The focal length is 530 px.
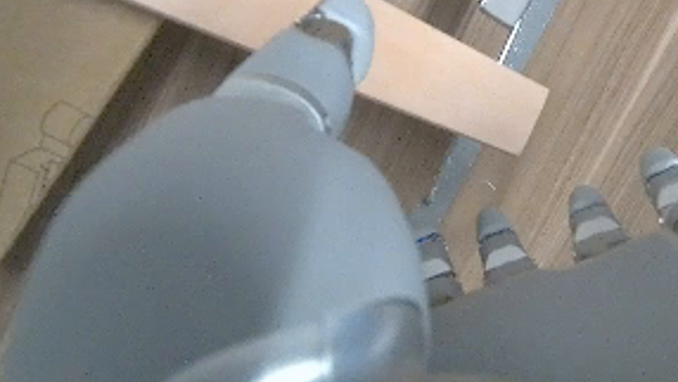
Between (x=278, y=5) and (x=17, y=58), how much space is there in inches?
2.54

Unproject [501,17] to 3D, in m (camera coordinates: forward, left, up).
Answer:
(0.168, -0.056, 0.054)

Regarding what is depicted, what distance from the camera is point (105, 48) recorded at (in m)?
0.154

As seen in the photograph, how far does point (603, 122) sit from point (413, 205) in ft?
0.434

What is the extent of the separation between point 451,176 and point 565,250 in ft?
0.366

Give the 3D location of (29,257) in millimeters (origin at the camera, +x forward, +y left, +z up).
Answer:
(240, 116, -22)

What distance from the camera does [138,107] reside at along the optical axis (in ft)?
0.745

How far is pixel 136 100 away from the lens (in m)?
0.226

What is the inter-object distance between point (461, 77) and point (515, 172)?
14.1 cm

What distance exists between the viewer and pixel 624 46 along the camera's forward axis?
28.4cm

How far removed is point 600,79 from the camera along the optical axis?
0.288m

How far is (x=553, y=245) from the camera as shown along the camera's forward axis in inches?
12.96

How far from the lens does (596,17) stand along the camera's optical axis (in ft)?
0.888

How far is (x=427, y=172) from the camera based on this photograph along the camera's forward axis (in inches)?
10.99

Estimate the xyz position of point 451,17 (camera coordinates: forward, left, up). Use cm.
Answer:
(24.7, -5.6, 7.8)

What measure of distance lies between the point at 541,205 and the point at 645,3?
128mm

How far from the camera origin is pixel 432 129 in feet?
0.885
